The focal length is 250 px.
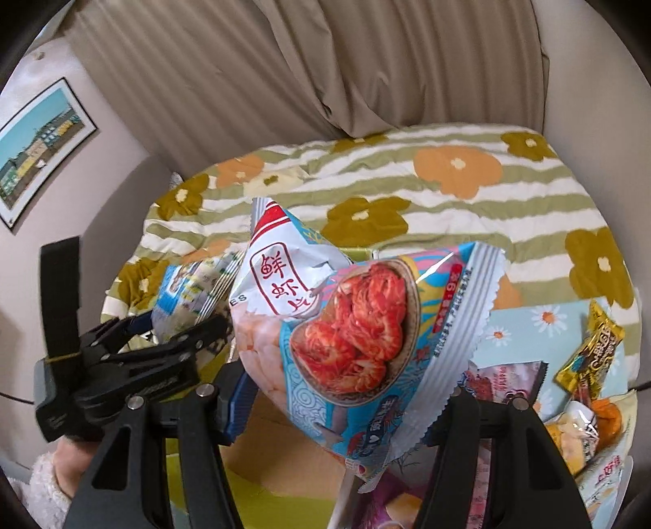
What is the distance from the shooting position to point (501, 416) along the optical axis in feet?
0.209

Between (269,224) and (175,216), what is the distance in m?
1.086

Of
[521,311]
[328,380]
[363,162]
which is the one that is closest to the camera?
[328,380]

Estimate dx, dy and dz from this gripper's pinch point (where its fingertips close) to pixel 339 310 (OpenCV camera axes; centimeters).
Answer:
(0.2, -2.7, -5.9)

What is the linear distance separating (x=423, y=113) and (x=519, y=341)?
3.621ft

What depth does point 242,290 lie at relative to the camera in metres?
0.094

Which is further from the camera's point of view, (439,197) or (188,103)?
(188,103)

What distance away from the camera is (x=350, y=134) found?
0.947 meters

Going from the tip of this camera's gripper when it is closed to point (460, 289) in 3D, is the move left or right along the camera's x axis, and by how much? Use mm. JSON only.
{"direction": "right", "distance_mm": 34}

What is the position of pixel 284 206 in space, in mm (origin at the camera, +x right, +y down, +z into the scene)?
(-147, -236, 824)

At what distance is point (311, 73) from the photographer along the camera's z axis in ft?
2.541

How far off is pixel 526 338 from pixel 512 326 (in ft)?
0.088

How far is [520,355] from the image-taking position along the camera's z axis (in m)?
0.228

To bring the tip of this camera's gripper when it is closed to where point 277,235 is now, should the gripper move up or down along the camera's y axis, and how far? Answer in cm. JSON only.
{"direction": "up", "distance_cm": 5.2}

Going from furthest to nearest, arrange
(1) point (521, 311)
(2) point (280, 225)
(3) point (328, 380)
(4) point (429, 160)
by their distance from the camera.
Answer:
1. (4) point (429, 160)
2. (1) point (521, 311)
3. (2) point (280, 225)
4. (3) point (328, 380)

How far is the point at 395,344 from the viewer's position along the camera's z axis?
6.4 centimetres

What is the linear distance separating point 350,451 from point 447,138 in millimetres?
1002

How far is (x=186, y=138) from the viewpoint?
1026 millimetres

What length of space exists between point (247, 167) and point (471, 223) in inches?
37.00

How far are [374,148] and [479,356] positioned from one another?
2.620 feet

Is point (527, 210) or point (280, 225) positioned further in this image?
point (527, 210)

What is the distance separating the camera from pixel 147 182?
1035 mm

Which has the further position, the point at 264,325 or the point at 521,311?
the point at 521,311

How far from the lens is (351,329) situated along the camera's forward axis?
0.067 meters

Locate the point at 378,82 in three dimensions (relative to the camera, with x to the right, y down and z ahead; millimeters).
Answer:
(213, -810, 803)

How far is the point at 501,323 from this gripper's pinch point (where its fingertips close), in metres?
0.266

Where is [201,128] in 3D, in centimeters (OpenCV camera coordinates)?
(-64.7, -75.4, 99.9)
